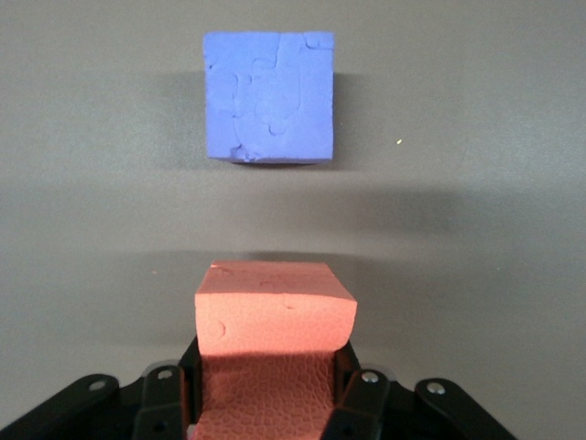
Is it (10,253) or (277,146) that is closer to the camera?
(277,146)

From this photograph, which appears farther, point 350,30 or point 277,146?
point 350,30

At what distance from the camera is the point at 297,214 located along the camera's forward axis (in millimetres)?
234

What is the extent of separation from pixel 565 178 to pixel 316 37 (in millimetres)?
187

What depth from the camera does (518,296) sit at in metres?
0.239

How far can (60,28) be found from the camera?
219mm

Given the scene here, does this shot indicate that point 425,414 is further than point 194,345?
No

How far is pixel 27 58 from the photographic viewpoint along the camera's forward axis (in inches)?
8.72

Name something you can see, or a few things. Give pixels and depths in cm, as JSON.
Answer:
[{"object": "orange cube", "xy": [275, 315], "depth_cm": 13.9}, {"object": "purple cube", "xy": [270, 95], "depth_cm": 16.9}]

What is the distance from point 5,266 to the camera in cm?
23.9

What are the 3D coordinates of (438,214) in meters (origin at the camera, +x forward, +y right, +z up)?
(0.233, 0.094, 0.006)

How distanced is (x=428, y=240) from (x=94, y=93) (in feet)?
0.776

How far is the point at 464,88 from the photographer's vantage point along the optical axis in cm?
22.3

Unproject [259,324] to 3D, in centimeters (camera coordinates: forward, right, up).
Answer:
(13.9, -1.4, -3.9)

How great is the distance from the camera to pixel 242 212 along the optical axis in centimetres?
23.4

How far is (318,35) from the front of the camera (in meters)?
0.165

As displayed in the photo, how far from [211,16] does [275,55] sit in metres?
0.083

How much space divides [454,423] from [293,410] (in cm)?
6.9
